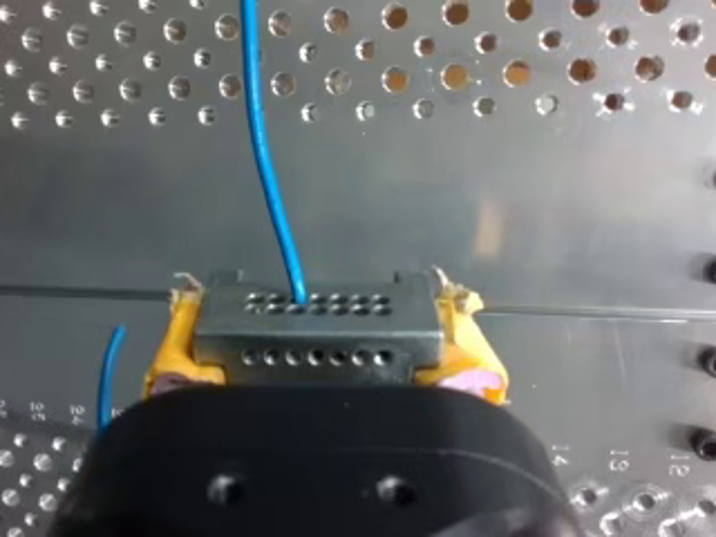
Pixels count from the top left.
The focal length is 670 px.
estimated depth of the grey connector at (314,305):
0.122 m.
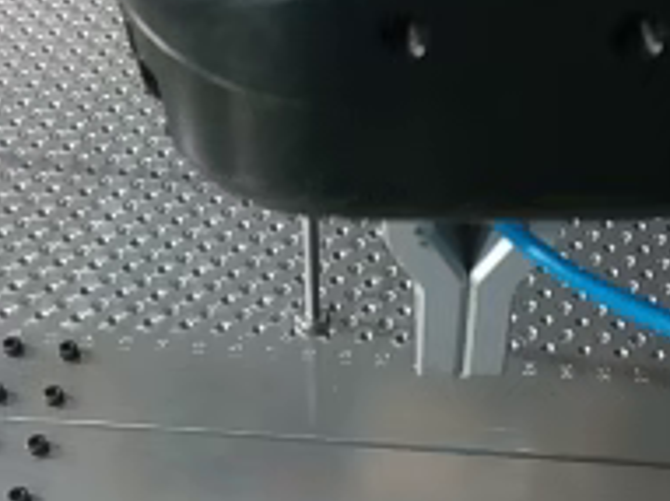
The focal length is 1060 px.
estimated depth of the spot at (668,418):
0.546 m.
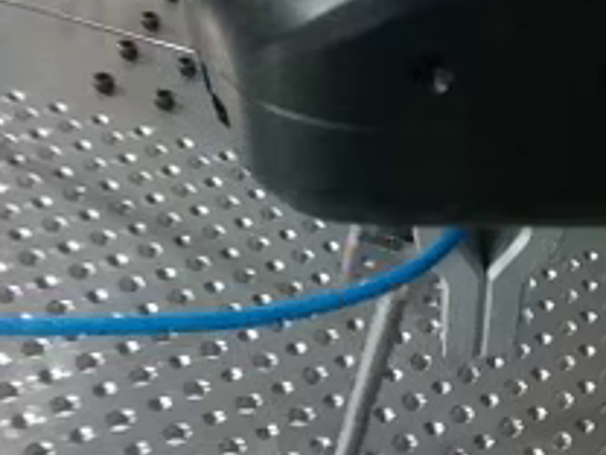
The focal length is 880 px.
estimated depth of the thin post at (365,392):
0.272 m.
